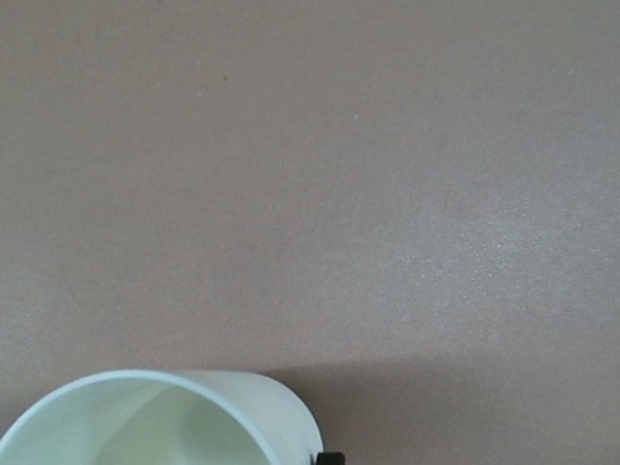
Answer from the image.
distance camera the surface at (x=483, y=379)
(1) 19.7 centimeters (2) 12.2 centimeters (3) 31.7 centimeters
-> 1
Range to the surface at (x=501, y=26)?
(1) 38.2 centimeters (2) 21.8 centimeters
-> 2
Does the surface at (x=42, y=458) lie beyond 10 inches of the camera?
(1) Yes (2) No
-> 2
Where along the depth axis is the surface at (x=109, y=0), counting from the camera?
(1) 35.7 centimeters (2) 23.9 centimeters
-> 2
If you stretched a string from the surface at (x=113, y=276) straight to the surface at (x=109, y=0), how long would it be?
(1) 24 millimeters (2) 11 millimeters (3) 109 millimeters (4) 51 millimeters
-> 3
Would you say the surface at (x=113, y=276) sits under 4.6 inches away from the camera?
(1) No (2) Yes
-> 1
